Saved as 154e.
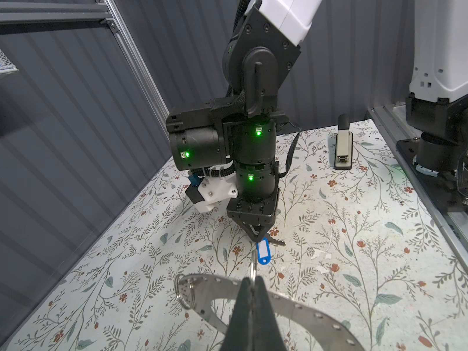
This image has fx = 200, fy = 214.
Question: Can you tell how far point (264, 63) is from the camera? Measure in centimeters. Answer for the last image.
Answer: 17.4 cm

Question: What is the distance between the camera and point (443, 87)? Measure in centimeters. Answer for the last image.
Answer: 23.9 cm

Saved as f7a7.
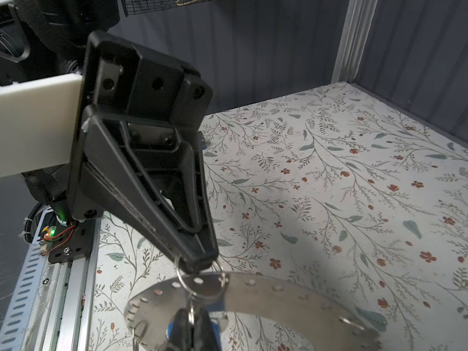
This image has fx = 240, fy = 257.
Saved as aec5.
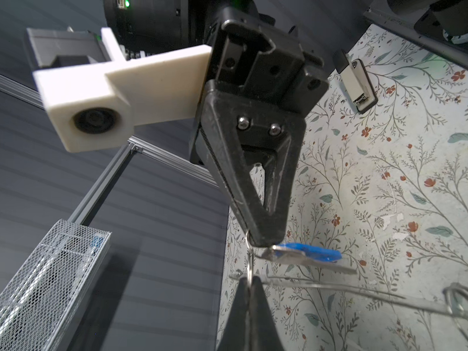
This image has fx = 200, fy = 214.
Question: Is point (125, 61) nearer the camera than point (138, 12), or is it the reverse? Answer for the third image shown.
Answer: point (125, 61)

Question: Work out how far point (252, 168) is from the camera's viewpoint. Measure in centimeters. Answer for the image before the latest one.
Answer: 51.4 cm

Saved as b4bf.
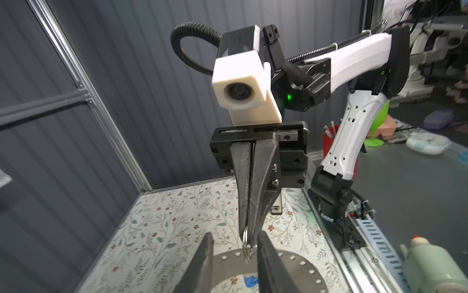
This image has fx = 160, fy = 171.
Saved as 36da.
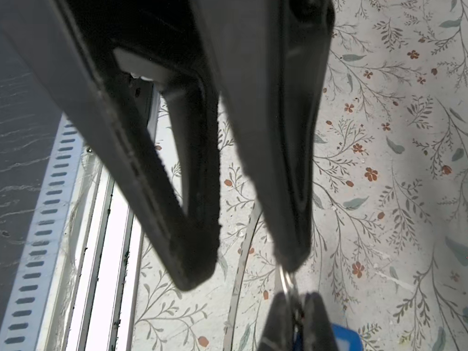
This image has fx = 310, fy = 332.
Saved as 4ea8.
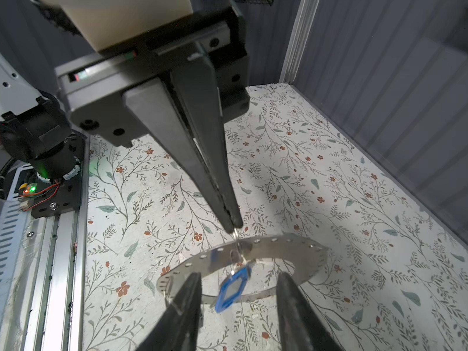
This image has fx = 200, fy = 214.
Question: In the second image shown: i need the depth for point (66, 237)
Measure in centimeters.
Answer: 38.3 cm

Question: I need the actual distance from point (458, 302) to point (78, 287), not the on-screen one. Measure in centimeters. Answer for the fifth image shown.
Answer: 39.6 cm

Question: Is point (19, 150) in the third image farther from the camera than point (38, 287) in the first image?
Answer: yep

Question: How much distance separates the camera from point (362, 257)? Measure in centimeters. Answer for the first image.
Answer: 27.3 cm

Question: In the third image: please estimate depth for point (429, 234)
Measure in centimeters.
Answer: 21.4 cm

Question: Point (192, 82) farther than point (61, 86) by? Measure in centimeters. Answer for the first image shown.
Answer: 18.2 cm

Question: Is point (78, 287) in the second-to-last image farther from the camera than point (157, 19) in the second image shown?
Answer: nope

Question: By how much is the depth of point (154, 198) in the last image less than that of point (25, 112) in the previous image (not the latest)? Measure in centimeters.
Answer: 7.7 cm

